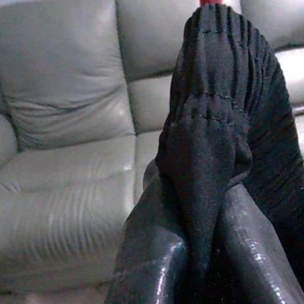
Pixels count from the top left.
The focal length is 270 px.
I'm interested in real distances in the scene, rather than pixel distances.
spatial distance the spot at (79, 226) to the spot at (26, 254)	16.6 cm.
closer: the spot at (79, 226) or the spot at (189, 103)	The spot at (189, 103).
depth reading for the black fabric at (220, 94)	7.1 cm.
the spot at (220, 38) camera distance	8.0 cm.
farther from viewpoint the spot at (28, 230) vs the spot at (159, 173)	The spot at (28, 230).
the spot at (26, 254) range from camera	74.0 cm.
